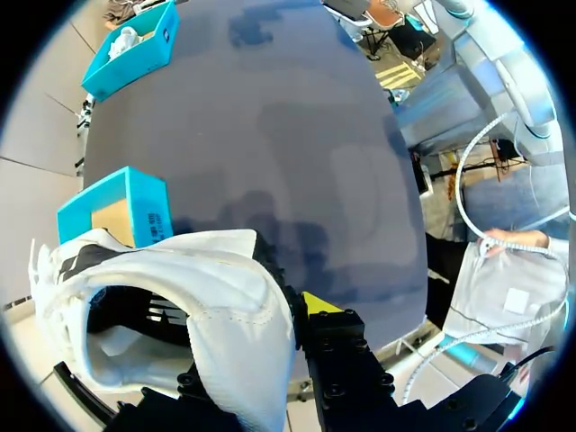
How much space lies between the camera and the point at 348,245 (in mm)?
418

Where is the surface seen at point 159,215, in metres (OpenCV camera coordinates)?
(-0.253, -0.010, 0.320)

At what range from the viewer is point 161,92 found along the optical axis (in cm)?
35.2

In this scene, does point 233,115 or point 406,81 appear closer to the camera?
point 233,115

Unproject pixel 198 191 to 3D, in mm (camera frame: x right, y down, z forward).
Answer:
(-188, -62, 373)

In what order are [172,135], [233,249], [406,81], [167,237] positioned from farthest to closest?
[406,81] > [172,135] > [167,237] > [233,249]

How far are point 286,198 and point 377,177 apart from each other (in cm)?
23.7

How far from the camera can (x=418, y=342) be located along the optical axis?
4.285ft

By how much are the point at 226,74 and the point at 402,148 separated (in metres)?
0.529

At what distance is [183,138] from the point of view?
366 mm

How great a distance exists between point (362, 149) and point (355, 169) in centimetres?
6.1

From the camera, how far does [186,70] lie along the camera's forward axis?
14.21 inches

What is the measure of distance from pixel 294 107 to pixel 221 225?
0.323 meters

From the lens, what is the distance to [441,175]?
101.7 centimetres

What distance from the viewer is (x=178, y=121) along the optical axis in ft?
1.193

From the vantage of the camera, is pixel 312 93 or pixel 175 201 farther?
pixel 312 93

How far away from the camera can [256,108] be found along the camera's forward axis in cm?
39.0

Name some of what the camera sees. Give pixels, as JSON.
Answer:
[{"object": "box", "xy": [118, 211]}, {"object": "shoe", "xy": [208, 280]}]
